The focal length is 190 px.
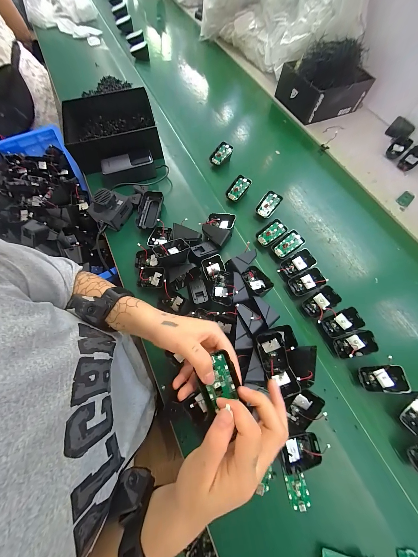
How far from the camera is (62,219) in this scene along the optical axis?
1.693 feet

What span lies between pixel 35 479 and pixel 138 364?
10.90 inches

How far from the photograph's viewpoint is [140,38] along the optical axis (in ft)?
2.678

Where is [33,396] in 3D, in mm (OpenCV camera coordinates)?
(-145, 98, 161)

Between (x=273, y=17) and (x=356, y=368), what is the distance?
113.6 cm

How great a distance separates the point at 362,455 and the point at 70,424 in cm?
44.6

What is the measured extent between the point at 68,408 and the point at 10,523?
68 millimetres

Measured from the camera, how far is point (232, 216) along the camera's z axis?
0.456 meters

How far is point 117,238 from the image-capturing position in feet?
1.570

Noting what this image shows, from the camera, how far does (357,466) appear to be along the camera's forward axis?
0.322 metres

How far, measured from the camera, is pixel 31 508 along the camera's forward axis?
0.465 ft

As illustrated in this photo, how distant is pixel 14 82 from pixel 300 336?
1295 mm

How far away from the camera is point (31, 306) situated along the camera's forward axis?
193mm

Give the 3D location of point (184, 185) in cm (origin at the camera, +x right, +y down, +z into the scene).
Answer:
(-6.9, -25.5, 53.6)

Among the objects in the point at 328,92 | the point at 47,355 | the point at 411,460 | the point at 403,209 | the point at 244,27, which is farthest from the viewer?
the point at 244,27

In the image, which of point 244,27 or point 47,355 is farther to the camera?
point 244,27

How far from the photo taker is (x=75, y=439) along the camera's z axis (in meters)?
0.185

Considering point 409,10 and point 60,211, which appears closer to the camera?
point 60,211

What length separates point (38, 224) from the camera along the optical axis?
47.9 cm

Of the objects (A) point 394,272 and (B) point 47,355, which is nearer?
(B) point 47,355

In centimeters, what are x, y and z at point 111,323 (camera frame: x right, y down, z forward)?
(-14.8, 6.8, 29.7)

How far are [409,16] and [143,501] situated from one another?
1.215m

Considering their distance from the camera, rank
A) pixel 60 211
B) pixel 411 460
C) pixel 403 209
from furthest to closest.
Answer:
1. pixel 403 209
2. pixel 60 211
3. pixel 411 460
